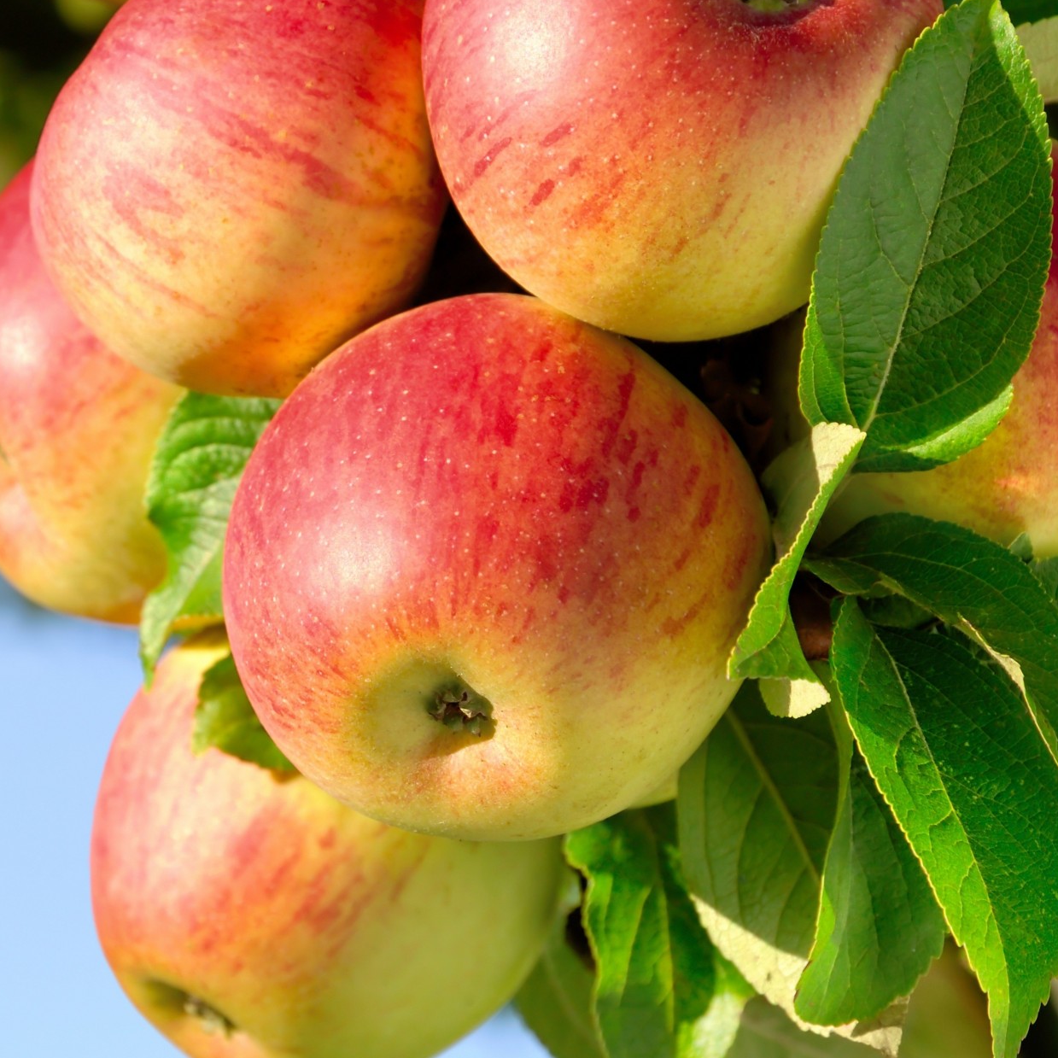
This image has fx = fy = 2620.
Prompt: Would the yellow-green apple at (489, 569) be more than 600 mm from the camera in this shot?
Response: No.

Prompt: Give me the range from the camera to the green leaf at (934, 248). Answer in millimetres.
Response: 355 mm.

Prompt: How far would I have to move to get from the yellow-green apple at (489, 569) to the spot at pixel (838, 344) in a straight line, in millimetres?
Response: 56 mm.

